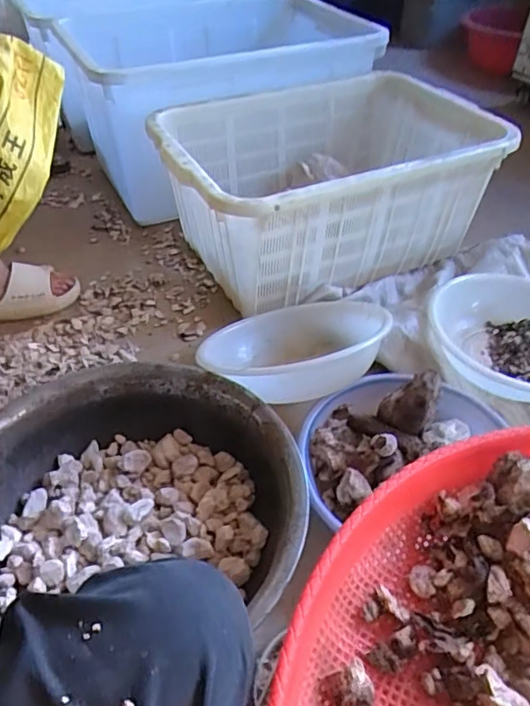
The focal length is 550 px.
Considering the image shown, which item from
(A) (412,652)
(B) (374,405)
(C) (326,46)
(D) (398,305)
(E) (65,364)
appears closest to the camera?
(A) (412,652)

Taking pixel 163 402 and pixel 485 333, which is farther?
pixel 485 333

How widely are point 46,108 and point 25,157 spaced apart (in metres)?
0.107

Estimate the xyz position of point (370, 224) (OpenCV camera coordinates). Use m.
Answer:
(0.195, -0.238, 1.021)

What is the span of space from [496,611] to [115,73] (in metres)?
1.071

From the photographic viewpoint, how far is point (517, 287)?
106.5cm

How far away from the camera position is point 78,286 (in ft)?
3.742

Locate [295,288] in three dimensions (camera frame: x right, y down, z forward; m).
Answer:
(0.058, -0.122, 1.052)

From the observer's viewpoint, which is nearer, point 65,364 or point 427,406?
point 427,406

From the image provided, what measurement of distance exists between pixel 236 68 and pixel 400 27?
4.936 feet

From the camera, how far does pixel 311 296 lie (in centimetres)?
108.8

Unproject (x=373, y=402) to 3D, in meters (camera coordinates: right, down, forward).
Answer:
(0.168, 0.076, 0.859)

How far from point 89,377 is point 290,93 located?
79.3 cm

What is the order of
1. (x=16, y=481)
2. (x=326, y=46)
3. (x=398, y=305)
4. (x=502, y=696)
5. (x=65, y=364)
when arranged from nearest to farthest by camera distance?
(x=502, y=696) → (x=16, y=481) → (x=65, y=364) → (x=398, y=305) → (x=326, y=46)

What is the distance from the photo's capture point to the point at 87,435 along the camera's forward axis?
2.742ft

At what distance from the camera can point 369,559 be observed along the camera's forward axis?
0.428m

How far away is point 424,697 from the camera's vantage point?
374mm

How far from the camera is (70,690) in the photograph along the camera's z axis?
0.845ft

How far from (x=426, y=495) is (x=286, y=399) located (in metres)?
0.388

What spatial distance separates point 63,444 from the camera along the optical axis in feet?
2.686

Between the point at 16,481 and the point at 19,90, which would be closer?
the point at 16,481

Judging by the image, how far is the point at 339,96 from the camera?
1.267 metres

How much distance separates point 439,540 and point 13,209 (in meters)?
0.832
